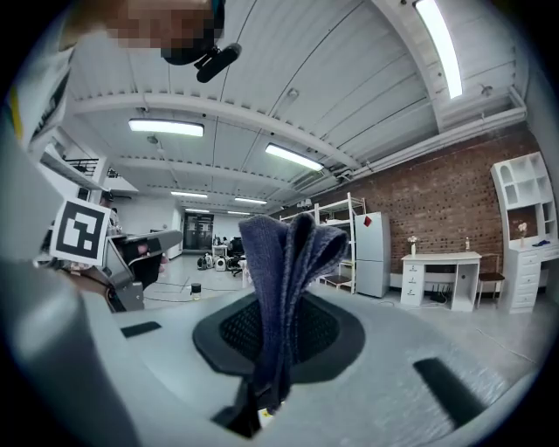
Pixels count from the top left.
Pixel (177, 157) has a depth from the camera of 2.5 meters.
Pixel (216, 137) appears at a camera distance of 2.1 meters.
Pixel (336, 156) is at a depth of 2.4 meters.
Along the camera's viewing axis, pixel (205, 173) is 3.1 meters out.
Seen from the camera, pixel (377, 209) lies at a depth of 2.6 meters.
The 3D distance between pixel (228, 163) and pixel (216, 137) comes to 1.0 meters.
